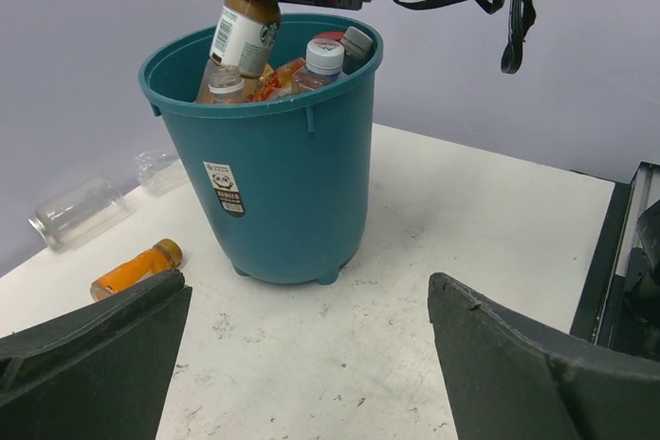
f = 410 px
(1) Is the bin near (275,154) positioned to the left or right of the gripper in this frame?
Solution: left
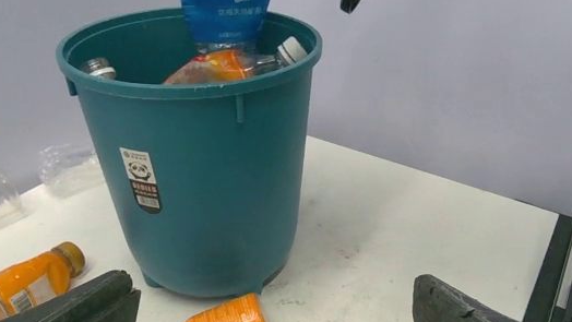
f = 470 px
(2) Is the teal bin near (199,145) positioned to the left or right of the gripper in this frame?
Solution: left
